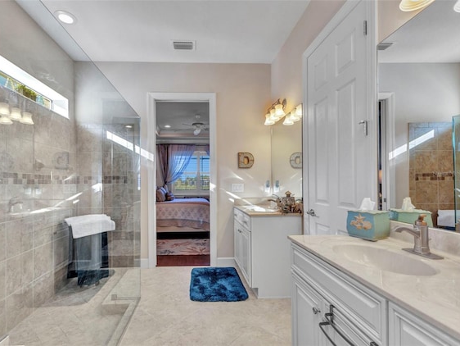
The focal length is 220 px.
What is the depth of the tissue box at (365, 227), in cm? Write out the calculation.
Edges: (346, 225), (390, 225)
Real size ≈ 22.7 cm
Size in pixels = 390 − 346 = 44 px
Depth = focal length × real size / size in pixels = 220 × 22.7 / 44 = 113.5 cm
